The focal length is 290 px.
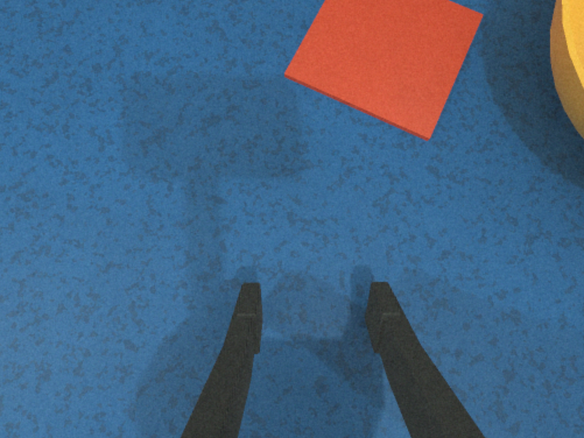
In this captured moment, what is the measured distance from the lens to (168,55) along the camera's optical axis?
15.3 cm

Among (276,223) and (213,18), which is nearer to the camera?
(276,223)

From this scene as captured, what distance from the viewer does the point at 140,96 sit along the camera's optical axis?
149 millimetres

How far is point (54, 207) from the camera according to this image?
13.8 centimetres

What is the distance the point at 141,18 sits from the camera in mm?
157

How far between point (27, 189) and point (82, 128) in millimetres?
39

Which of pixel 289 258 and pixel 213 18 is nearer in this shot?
pixel 289 258

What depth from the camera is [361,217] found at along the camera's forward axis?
0.14m

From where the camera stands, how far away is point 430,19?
15.6 cm

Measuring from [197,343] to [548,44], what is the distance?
23.7cm

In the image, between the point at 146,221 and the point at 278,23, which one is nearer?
the point at 146,221

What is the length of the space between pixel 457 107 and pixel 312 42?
8.3 centimetres

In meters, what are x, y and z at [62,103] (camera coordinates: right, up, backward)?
(-0.117, 0.059, -0.147)

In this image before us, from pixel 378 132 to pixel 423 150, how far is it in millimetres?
25

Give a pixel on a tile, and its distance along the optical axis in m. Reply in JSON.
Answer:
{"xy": [387, 56], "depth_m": 0.152}

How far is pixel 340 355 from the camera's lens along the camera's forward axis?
0.13 metres

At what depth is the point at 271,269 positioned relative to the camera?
0.438ft

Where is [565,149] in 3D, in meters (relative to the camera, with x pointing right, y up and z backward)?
(0.139, 0.035, -0.146)
